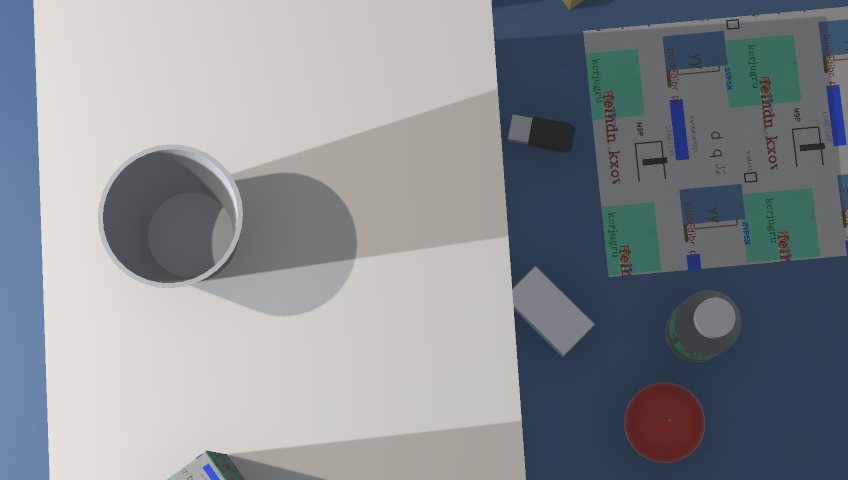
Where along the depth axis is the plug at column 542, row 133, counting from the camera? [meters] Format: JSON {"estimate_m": 1.47}
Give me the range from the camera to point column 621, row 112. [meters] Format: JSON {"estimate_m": 1.49}
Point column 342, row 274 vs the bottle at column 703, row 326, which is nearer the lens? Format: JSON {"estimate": "point column 342, row 274"}
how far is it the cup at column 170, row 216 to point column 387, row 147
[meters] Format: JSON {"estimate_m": 0.15}
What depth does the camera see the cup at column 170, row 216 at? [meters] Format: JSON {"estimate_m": 1.14}
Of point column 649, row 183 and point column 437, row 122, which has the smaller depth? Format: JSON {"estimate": "point column 437, row 122"}
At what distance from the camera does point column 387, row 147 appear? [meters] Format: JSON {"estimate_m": 1.14}
